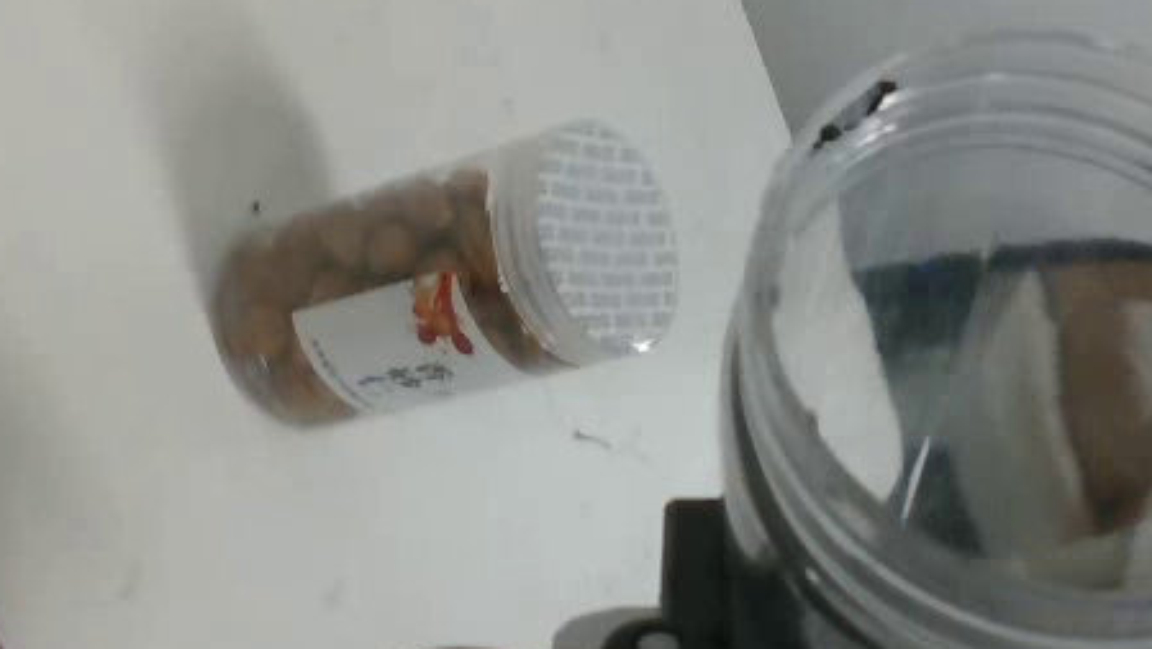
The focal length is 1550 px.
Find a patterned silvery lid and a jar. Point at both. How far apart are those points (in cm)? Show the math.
Patterned silvery lid: at (604, 209), depth ≈ 41.2 cm
Jar: at (516, 260), depth ≈ 38.9 cm
Gap in the image plane ≈ 2.6 cm
Depth gap = 41.2 - 38.9 = 2.3 cm
Straight-line distance = √(gap in the image plane² + depth gap²) = √(2.6² + 2.3²) = 3.5 cm
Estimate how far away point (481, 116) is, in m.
0.568
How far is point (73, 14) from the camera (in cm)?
42.2
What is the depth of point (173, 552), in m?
0.417
